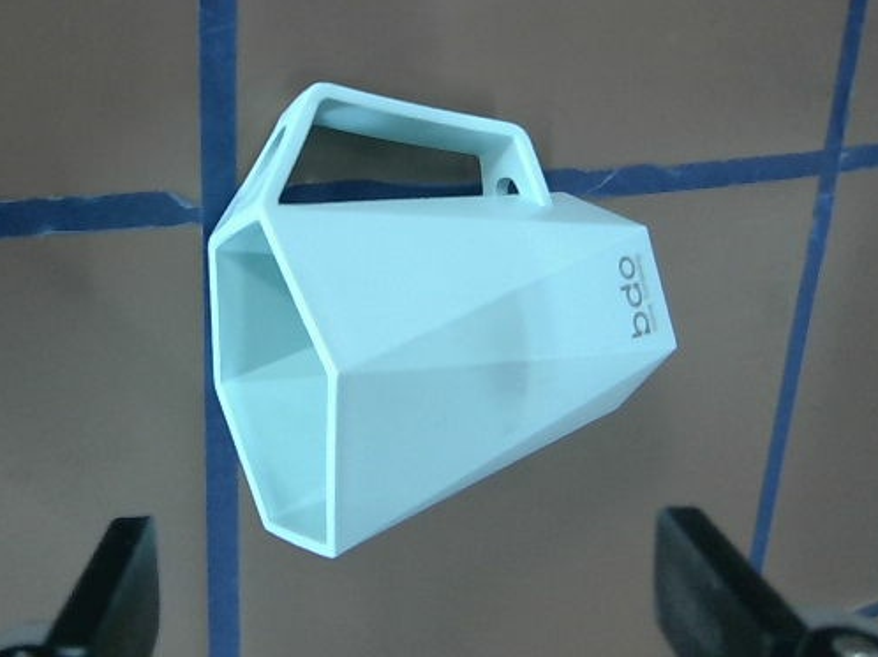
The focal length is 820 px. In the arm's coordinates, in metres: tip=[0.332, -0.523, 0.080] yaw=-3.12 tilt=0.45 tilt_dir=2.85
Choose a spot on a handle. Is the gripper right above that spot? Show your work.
Handle: pixel (499, 145)
Spot straight below the gripper: (368, 494)
Gap right in the picture ≈ 0.071 m
Gap up in the picture ≈ 0.061 m
Picture right, in the arm's axes = (cos(yaw), sin(yaw)) = (cos(-3.12), sin(-3.12)) = (-1.000, -0.022)
Picture up, in the arm's axes = (-sin(yaw), cos(yaw)) = (0.022, -1.000)
Move = gap right × picture right + gap up × picture up = 0.071 × (-1.000, -0.022) + 0.061 × (0.022, -1.000) = (-0.070, -0.063) m
Target = tip + move = (0.332, -0.523) + (-0.070, -0.063) = (0.262, -0.586) m
Distance to move = √((-0.070)² + (-0.063)²) = 0.094 m
Lined up (within 0.02 m)? 0.094 ≥ 0.02, so no
